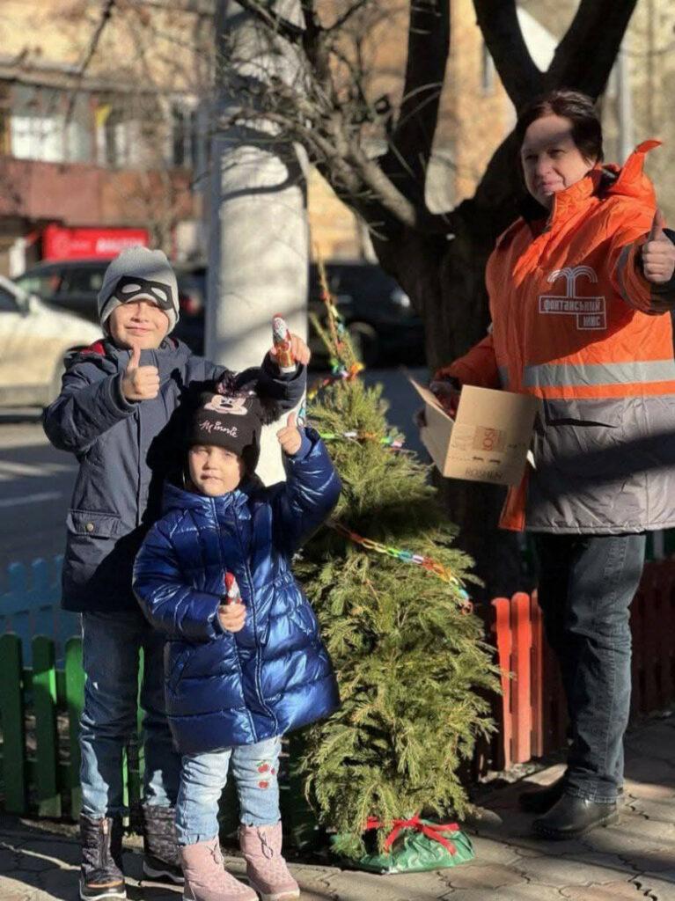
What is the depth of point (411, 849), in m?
4.051
